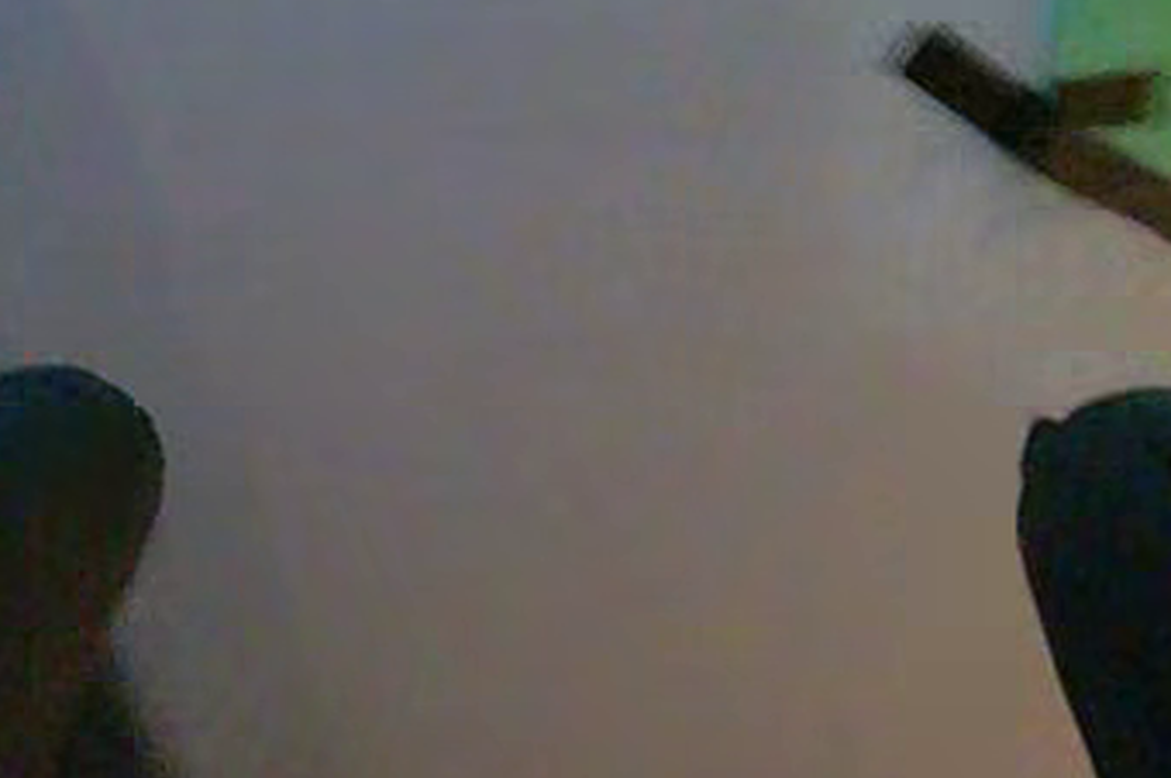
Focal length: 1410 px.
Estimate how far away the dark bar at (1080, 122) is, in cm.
39.6
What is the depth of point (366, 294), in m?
0.425
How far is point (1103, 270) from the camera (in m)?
0.437
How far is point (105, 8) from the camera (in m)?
0.360
